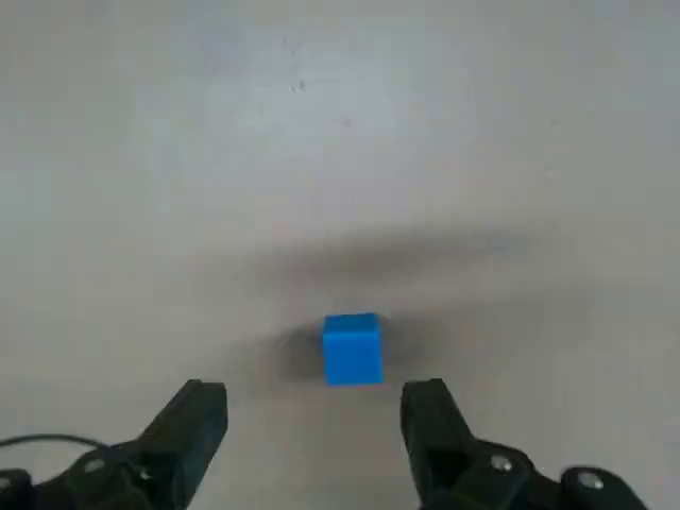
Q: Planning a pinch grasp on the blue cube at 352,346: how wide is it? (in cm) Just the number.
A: 3.5
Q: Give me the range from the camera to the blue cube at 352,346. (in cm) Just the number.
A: 24.9
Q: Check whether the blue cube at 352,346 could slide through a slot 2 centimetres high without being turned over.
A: No
